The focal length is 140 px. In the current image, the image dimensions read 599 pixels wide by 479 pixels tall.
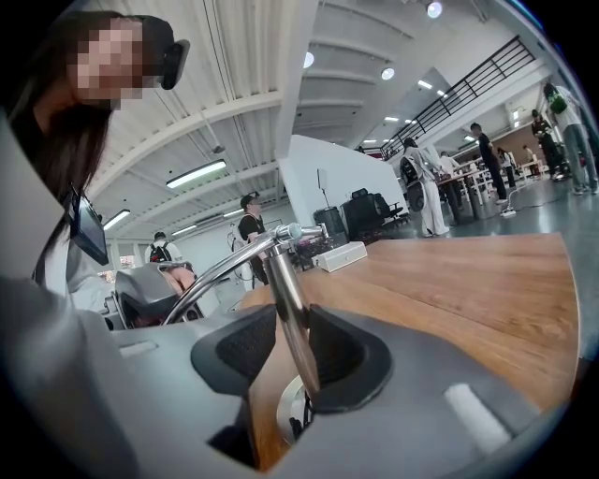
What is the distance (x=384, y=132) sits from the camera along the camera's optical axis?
625.7 cm

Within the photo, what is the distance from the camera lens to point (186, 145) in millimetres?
1680

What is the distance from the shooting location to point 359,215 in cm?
285.2

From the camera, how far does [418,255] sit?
48.1 centimetres

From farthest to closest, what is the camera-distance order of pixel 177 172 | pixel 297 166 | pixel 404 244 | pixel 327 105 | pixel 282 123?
pixel 327 105 → pixel 297 166 → pixel 177 172 → pixel 282 123 → pixel 404 244

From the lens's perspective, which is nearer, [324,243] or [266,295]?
[266,295]

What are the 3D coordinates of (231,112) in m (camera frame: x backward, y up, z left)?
(-1.356, 1.545, 0.828)

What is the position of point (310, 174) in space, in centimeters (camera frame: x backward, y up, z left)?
(-332.0, 149.1, -32.2)

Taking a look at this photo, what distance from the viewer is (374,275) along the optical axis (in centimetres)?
49.7

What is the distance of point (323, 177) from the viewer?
8.806 ft

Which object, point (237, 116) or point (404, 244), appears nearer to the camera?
point (404, 244)

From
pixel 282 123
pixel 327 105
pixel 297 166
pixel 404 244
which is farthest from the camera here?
pixel 327 105

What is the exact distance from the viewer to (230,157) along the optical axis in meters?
2.539

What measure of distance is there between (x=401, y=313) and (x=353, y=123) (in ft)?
29.299

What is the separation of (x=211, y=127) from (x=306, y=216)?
2306 mm

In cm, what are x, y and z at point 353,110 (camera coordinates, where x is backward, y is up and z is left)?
(-508.5, 580.8, -262.6)

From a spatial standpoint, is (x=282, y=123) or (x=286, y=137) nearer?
(x=282, y=123)

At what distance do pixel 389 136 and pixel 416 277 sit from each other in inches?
376.52

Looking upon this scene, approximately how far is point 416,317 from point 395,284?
163 mm

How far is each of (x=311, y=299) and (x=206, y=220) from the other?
526.2 centimetres

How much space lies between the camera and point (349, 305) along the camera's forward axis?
37.7cm

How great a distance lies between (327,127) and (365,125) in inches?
80.70

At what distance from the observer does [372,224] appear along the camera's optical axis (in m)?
2.809
